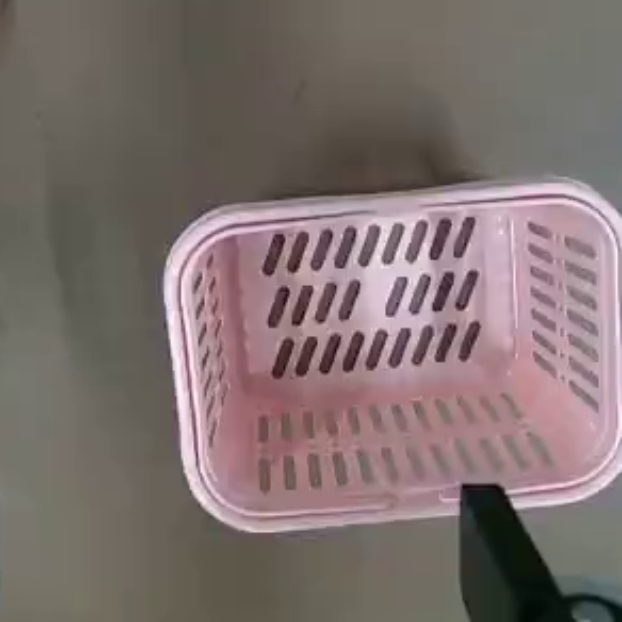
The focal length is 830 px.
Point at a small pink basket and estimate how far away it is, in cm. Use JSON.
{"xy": [382, 350], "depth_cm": 64.4}
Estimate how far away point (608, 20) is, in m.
0.610
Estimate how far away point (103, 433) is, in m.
0.650
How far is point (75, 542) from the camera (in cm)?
66.2
